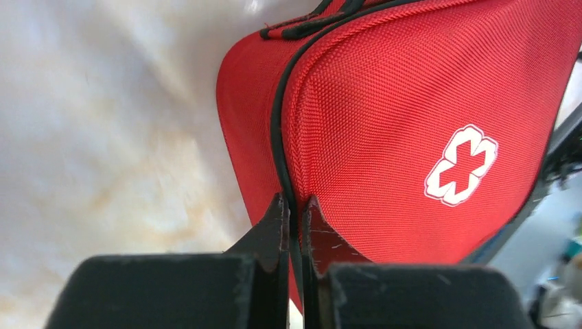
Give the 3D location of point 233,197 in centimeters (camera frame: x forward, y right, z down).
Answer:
(22.6, -4.8, 2.5)

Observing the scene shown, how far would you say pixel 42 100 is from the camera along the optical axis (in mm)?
149

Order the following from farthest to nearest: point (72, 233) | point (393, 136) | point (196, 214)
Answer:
1. point (196, 214)
2. point (72, 233)
3. point (393, 136)

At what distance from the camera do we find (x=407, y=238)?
19.2 centimetres

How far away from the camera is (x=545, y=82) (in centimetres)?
21.0

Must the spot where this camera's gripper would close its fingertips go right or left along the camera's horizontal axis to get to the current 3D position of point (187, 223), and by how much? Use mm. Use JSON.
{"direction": "left", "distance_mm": 78}

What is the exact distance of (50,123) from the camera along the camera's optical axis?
153 mm

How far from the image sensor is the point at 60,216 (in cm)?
17.0

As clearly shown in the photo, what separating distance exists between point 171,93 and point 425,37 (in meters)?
0.144

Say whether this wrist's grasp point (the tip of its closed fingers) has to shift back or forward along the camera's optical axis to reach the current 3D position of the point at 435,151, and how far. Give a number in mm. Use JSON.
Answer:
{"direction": "forward", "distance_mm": 26}

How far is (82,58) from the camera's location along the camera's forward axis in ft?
0.496

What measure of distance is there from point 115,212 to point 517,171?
0.991 feet

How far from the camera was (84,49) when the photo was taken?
15.0cm

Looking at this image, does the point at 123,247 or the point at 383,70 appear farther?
the point at 123,247

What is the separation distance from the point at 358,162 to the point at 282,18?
4.61 inches

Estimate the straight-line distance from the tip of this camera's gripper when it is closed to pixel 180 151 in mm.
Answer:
92

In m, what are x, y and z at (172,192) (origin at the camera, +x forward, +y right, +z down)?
(0.200, -0.083, 0.019)

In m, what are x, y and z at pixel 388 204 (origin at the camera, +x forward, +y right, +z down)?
(0.170, 0.053, 0.023)

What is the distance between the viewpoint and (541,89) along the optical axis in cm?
21.1

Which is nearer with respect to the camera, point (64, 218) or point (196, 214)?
point (64, 218)

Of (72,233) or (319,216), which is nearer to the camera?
(319,216)

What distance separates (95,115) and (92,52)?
0.109 ft

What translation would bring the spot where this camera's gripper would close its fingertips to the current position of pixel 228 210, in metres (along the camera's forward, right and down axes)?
(0.078, -0.052, 0.016)

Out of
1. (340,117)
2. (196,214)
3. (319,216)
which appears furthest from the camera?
(196,214)

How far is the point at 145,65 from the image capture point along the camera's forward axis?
167mm

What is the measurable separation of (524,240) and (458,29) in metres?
0.638

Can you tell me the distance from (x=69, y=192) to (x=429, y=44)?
0.210m
